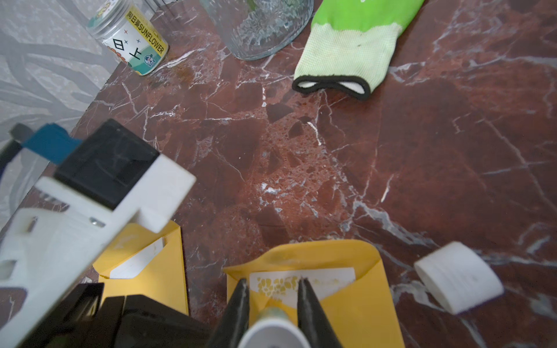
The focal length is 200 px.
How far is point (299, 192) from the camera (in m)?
0.16
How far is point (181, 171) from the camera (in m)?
0.10
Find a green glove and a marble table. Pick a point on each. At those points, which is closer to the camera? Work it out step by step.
Green glove: at (353, 45), depth ≈ 18.0 cm
Marble table: at (422, 151), depth ≈ 13.5 cm
Compare the depths: 13.5 < 18.0
Answer: marble table
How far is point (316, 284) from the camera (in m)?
0.13
